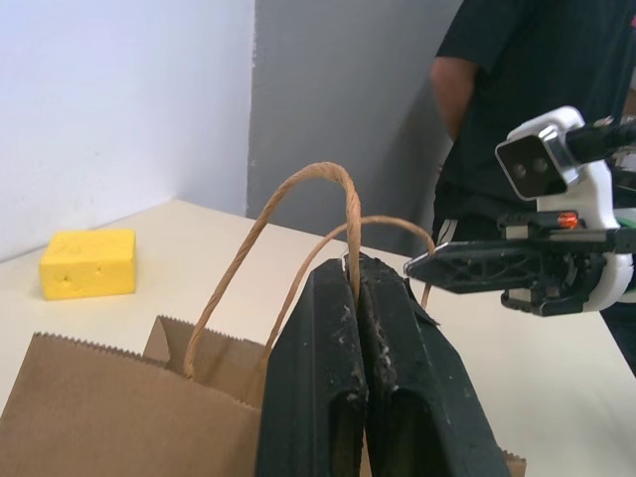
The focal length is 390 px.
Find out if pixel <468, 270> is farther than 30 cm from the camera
No.
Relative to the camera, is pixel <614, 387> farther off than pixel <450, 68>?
No.
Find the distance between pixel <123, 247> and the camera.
Somewhere near 48.1 cm.
